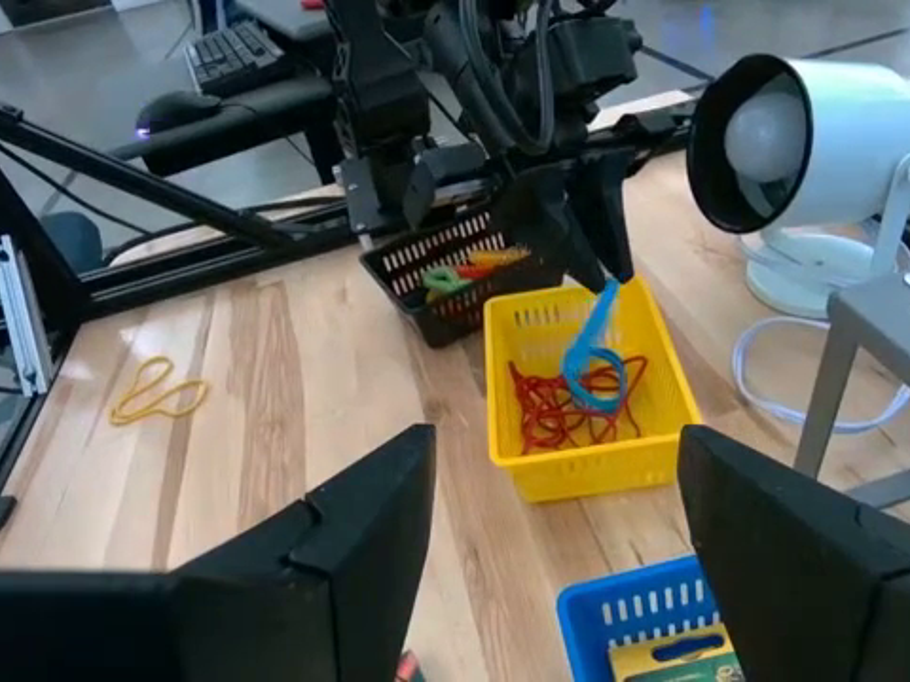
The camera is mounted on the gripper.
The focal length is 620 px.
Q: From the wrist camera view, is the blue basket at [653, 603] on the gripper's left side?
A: no
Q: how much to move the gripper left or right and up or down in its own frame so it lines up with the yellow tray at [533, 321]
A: right by 0.015 m; down by 0.088 m
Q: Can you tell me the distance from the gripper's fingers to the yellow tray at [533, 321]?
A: 0.342 m
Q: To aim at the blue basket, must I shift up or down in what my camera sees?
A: down
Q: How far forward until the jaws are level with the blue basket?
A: 0.118 m
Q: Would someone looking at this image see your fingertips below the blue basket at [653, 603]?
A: no
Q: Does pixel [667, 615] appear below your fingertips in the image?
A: yes
